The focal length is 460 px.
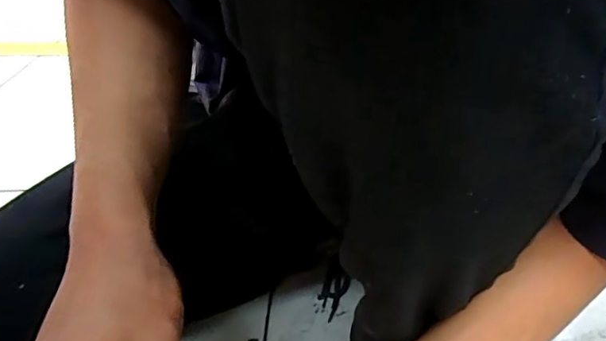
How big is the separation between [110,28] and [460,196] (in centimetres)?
27.2

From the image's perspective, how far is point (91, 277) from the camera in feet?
0.93

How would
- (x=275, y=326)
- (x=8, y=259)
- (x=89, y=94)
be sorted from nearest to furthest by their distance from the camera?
1. (x=89, y=94)
2. (x=8, y=259)
3. (x=275, y=326)

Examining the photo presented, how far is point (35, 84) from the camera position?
1247 millimetres

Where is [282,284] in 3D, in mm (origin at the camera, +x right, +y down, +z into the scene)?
(-19, 141, 588)

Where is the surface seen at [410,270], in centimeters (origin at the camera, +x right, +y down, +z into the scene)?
(6.7, 6.2, 27.6)

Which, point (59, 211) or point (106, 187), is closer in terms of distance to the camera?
point (106, 187)

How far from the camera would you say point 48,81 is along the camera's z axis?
128.9 cm

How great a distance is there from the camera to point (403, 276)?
0.28 metres

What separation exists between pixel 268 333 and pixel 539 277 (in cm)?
33.0

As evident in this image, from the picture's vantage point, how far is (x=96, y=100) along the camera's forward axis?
34.9 centimetres

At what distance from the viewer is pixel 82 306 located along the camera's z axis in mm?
272

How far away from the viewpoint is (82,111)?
353mm

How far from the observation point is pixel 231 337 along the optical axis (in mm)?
531

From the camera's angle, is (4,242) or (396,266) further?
(4,242)

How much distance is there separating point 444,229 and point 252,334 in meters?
0.34

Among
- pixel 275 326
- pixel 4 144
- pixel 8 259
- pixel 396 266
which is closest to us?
pixel 396 266

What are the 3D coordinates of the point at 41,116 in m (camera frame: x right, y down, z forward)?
(-0.578, -0.123, 1.209)

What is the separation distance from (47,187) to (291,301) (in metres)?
0.27

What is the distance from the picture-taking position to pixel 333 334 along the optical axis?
52.2 centimetres

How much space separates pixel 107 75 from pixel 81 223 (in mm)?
109

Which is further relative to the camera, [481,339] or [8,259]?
[8,259]
